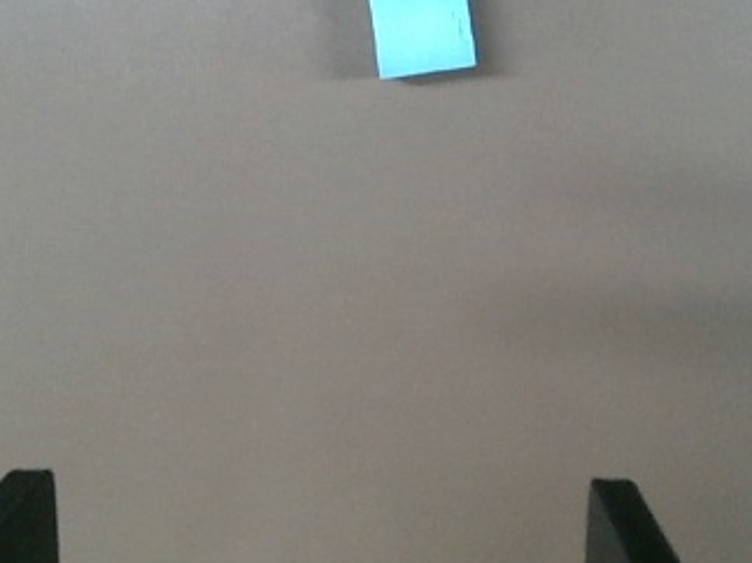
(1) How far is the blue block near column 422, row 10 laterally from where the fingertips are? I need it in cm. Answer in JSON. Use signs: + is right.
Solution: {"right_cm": 3.5}
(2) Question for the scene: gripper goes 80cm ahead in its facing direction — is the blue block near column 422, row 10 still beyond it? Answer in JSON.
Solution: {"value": false}
